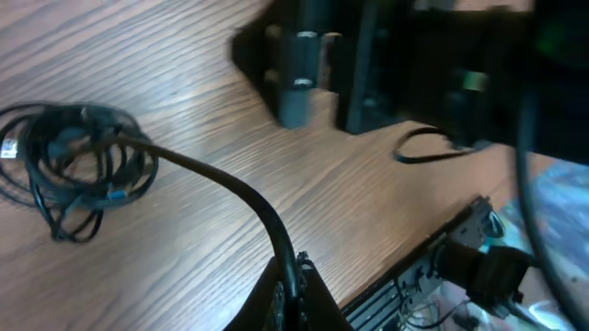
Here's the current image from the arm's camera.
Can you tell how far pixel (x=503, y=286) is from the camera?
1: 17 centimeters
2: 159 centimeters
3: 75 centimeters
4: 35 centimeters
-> 4
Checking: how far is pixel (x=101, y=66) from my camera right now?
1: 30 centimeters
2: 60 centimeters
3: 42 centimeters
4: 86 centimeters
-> 1
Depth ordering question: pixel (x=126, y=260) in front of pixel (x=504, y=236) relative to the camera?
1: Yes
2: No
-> 1
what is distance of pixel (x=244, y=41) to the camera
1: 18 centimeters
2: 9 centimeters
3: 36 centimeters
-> 1
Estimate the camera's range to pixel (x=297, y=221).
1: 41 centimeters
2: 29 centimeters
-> 1
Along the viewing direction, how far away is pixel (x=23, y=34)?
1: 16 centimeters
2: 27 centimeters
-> 2
